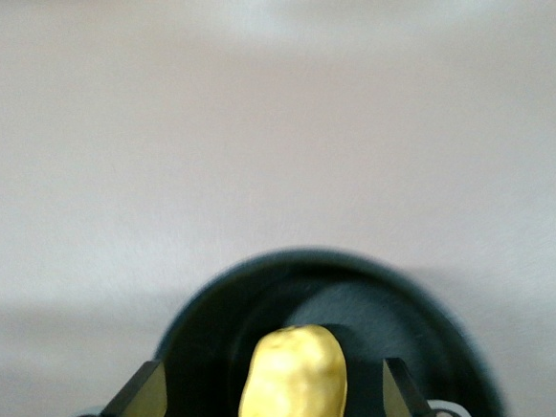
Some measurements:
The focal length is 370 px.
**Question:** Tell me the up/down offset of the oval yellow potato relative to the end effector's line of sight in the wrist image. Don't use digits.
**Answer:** three centimetres down

